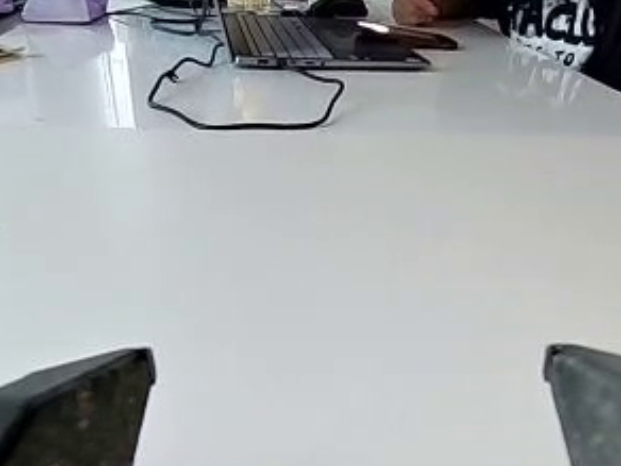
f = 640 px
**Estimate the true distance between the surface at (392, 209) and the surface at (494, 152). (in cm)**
~15.5 cm

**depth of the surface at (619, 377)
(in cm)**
~7.7 cm

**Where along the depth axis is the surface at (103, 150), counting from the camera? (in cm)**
~49.8 cm

